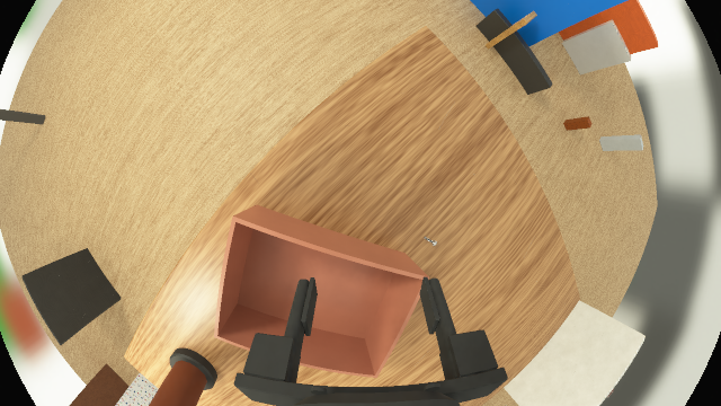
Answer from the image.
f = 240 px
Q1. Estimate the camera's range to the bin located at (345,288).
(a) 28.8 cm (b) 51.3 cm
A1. a

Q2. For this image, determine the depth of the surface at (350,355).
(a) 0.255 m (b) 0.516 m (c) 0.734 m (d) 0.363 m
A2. a

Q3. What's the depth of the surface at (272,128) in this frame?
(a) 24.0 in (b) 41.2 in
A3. b

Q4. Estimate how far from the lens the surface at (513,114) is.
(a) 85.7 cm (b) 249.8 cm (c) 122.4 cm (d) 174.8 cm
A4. c

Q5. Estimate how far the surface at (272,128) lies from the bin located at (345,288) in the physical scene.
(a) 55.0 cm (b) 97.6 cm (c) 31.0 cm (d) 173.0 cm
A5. b

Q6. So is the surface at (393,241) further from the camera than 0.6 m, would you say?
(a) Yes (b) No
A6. b

